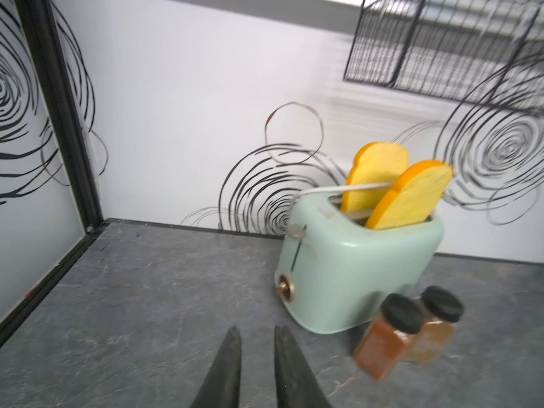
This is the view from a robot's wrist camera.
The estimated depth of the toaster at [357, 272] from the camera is 10.8 inches.
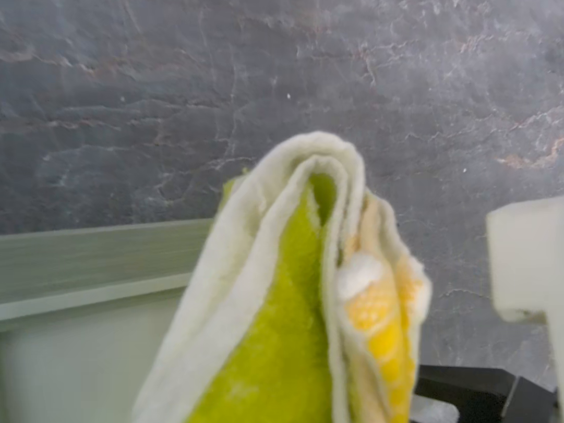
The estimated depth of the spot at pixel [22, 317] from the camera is 5.0 inches.
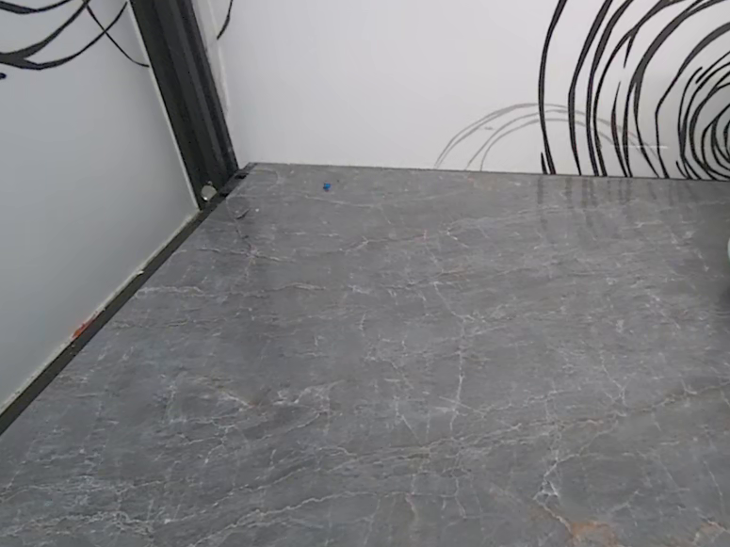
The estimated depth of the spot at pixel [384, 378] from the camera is 12.1 inches.
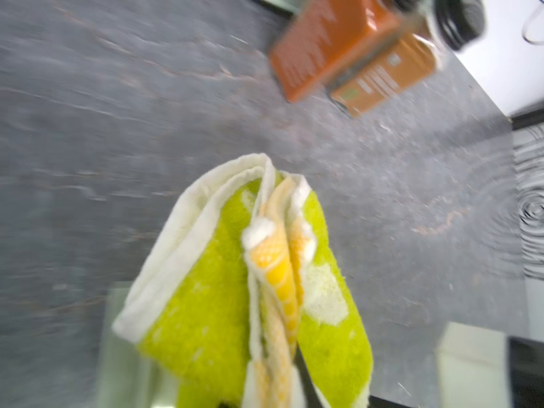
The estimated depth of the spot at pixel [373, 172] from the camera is 9.6 inches.
